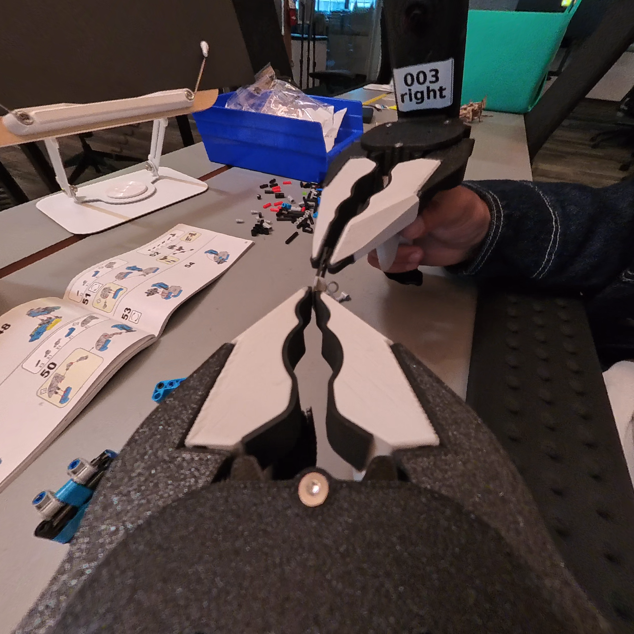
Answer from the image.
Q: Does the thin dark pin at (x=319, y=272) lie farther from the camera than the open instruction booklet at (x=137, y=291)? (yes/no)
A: no
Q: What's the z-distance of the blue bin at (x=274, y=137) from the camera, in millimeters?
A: 478
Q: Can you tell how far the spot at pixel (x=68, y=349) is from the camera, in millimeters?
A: 222
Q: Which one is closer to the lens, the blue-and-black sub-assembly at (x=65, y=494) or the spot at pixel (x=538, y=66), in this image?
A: blue-and-black sub-assembly at (x=65, y=494)
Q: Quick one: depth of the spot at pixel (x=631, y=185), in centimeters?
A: 24.8
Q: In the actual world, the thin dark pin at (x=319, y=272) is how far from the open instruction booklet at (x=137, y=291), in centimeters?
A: 23.0
